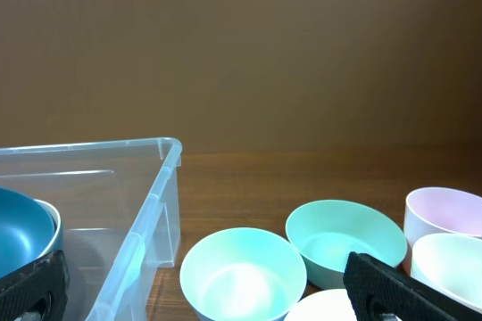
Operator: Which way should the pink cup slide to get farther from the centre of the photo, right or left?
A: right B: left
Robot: A
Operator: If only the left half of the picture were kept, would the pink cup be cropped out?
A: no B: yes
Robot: B
